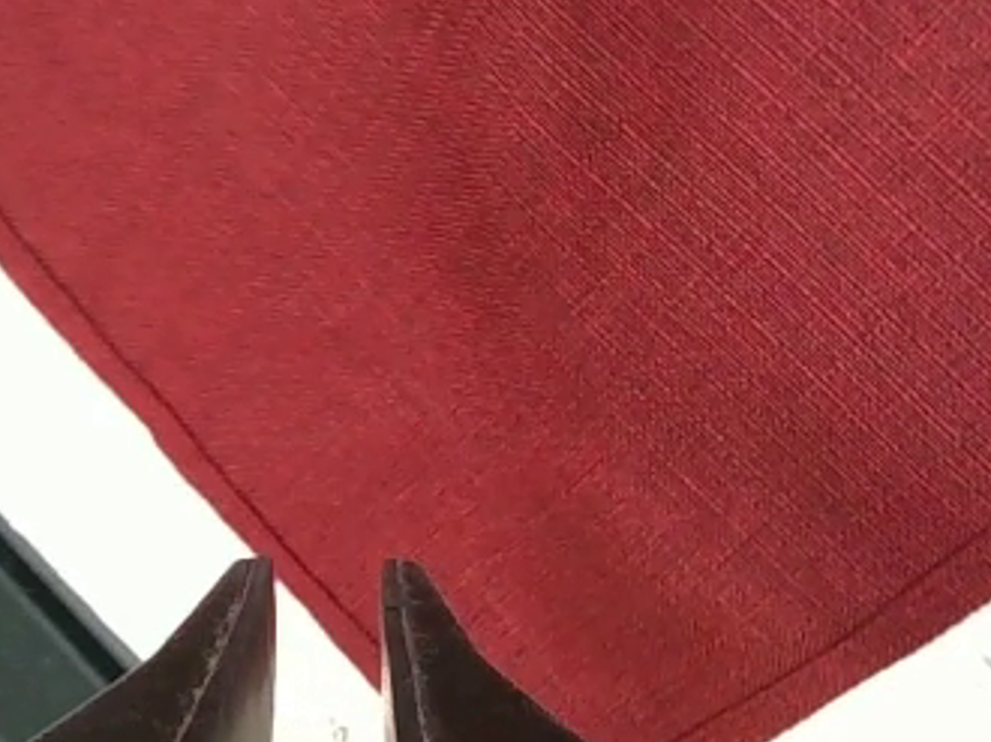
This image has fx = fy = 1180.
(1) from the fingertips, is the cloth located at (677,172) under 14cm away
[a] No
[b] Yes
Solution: [b] Yes
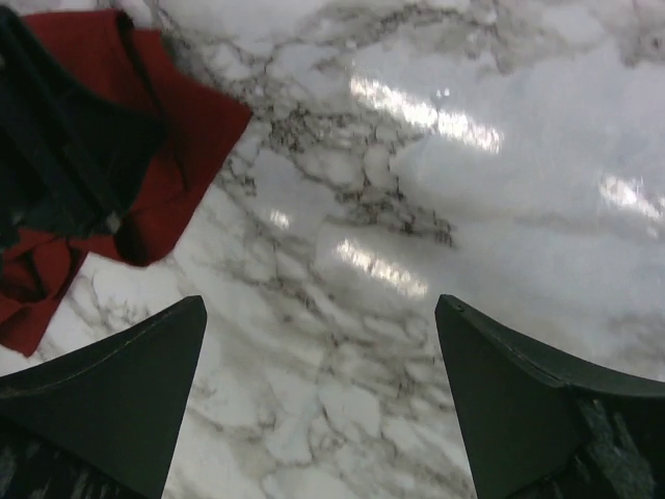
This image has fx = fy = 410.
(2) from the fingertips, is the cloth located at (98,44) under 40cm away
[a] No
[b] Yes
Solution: [b] Yes
